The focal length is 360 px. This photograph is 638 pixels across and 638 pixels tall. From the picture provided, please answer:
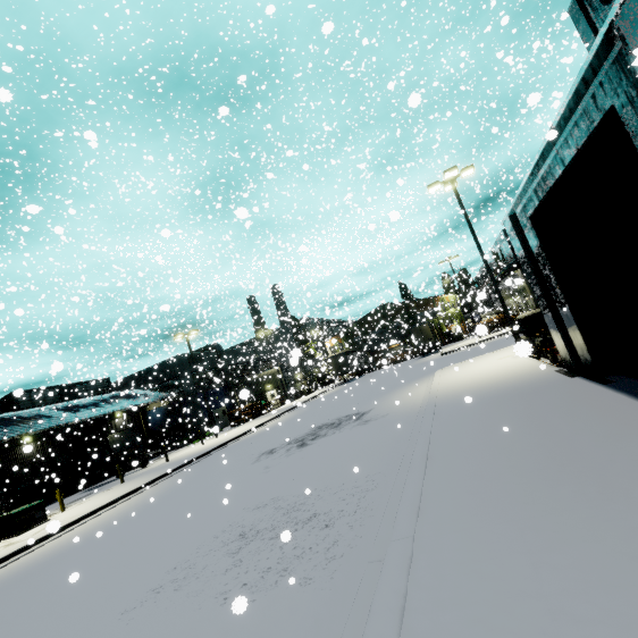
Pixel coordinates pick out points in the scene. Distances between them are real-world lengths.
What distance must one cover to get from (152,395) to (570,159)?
145 feet

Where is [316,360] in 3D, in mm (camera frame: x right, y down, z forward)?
(-410, 7056, 61199)

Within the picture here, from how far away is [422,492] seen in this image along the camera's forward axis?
592cm

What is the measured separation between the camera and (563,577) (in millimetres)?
3133

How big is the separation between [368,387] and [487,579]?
28912mm

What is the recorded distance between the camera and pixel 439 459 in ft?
23.5

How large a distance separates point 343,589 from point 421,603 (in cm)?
148

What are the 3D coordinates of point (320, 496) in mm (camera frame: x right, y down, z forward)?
(48, 4097, 8304)

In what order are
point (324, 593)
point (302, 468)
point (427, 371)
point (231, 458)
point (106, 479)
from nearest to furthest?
point (324, 593), point (302, 468), point (231, 458), point (427, 371), point (106, 479)

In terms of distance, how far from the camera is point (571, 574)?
10.3 feet

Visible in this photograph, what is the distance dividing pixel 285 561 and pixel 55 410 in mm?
36364

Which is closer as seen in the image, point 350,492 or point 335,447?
point 350,492

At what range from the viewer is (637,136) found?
14.7ft

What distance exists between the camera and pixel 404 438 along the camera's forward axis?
35.2 ft

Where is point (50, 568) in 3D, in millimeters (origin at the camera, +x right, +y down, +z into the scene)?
(-7679, 7149, 10391)

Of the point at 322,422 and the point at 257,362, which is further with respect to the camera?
the point at 257,362

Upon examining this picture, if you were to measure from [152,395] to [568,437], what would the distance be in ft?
142

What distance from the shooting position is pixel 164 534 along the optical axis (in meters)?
9.75

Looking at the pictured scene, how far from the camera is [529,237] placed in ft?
33.2

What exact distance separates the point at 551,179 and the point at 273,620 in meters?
8.90

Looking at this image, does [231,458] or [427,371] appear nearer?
[231,458]

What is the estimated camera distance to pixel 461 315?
196 feet

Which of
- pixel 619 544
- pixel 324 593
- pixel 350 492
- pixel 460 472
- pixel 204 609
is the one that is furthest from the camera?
pixel 350 492
